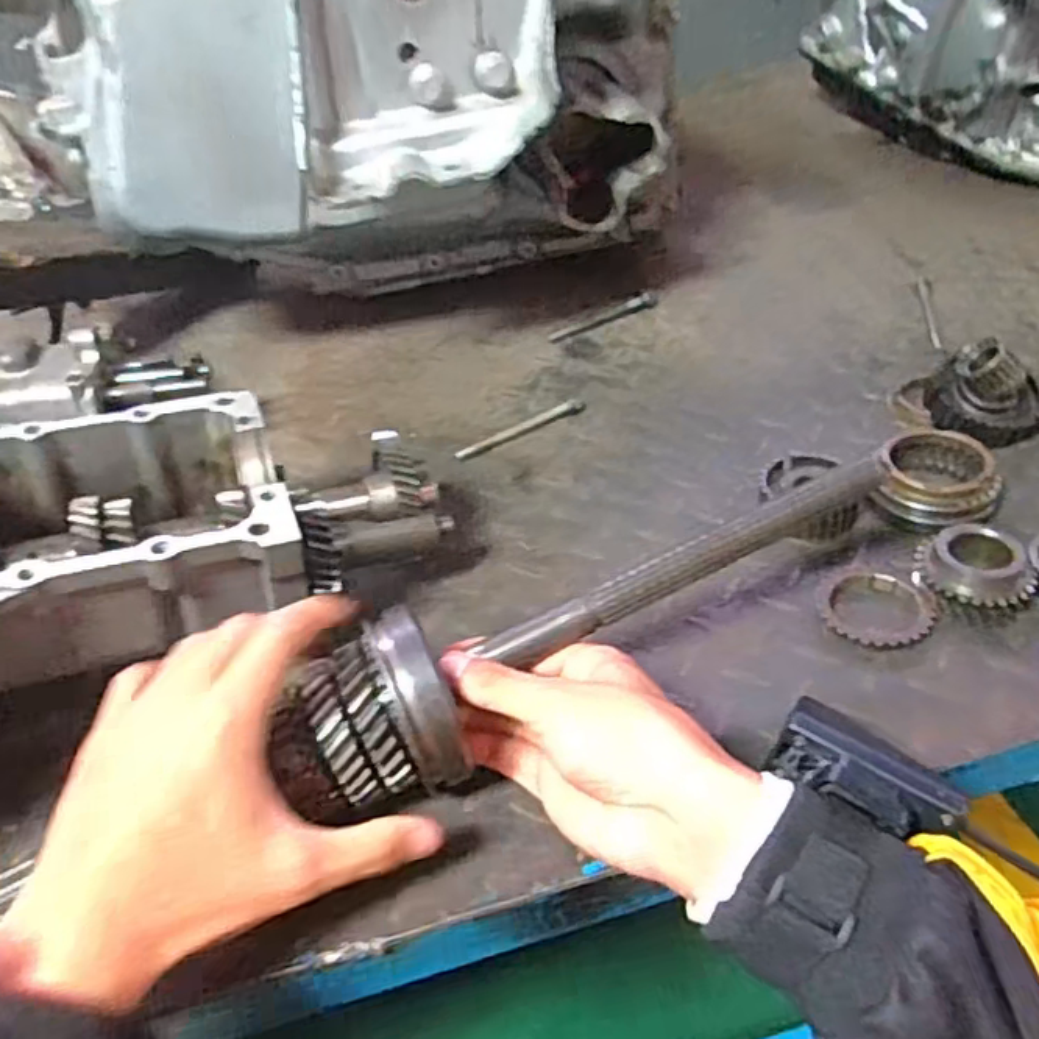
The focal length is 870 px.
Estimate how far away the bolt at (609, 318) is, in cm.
72.9
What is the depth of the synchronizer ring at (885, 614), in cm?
45.0
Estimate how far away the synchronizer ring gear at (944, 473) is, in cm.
50.2
